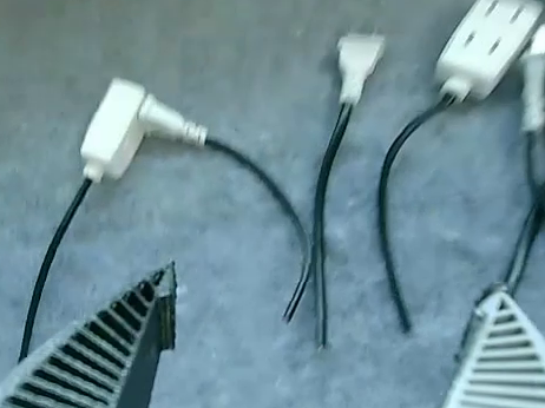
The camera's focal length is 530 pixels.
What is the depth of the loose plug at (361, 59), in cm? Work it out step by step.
Real size ~ 3.3 cm
Endpoints: (361, 34), (361, 94)
Apparent size = 94 - 34 = 60 px
Depth = focal length * real size / apparent size = 530 * 3.3 / 60 = 29.1 cm
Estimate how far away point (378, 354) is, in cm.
22.5
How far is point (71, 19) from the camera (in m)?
0.355
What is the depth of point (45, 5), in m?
0.367
